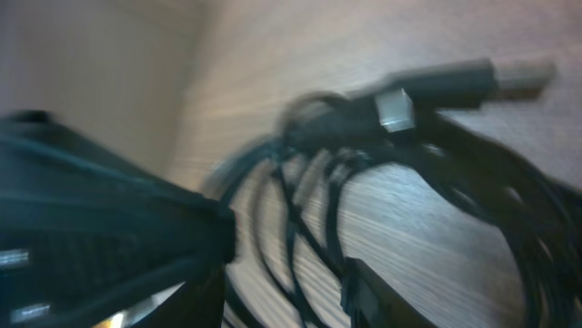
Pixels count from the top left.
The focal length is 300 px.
**Question:** Of the USB plug at x=514, y=74 and the spot at pixel x=21, y=66, which sits deeper in the scene? Reply in plain English.
**Answer:** In this photo, of the USB plug at x=514, y=74 and the spot at pixel x=21, y=66, the more distant one is the spot at pixel x=21, y=66.

**Question:** Of the spot at pixel x=233, y=16 and the spot at pixel x=222, y=308, which sits deeper in the scene? Reply in plain English.
**Answer:** In this photo, of the spot at pixel x=233, y=16 and the spot at pixel x=222, y=308, the more distant one is the spot at pixel x=233, y=16.

**Question:** Of the spot at pixel x=347, y=26 and the spot at pixel x=475, y=51, which sits deeper in the scene? Reply in plain English.
**Answer:** In this photo, of the spot at pixel x=347, y=26 and the spot at pixel x=475, y=51, the more distant one is the spot at pixel x=347, y=26.

**Question:** Of the spot at pixel x=397, y=231 and the spot at pixel x=279, y=201, which sits deeper in the scene? Reply in plain English.
**Answer:** In this photo, of the spot at pixel x=397, y=231 and the spot at pixel x=279, y=201, the more distant one is the spot at pixel x=279, y=201.

**Question:** how far between the spot at pixel x=397, y=231 and the USB plug at x=514, y=74
Reply in plain English.
**Answer:** The estimated distance from the USB plug at x=514, y=74 to the spot at pixel x=397, y=231 is 96 mm.

**Question:** Distance, the spot at pixel x=21, y=66 to the spot at pixel x=233, y=16? Reply in plain English.
**Answer:** Measured point to point, the spot at pixel x=21, y=66 and the spot at pixel x=233, y=16 are 564 mm apart.

